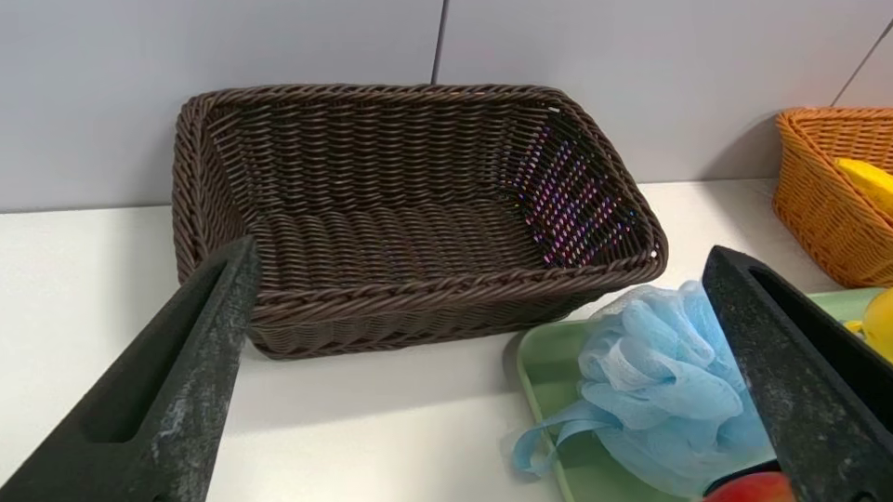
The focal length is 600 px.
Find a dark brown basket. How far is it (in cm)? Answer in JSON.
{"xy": [440, 208], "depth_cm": 50.3}
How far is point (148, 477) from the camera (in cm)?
7.2
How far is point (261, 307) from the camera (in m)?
0.303
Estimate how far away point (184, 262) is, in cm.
31.2
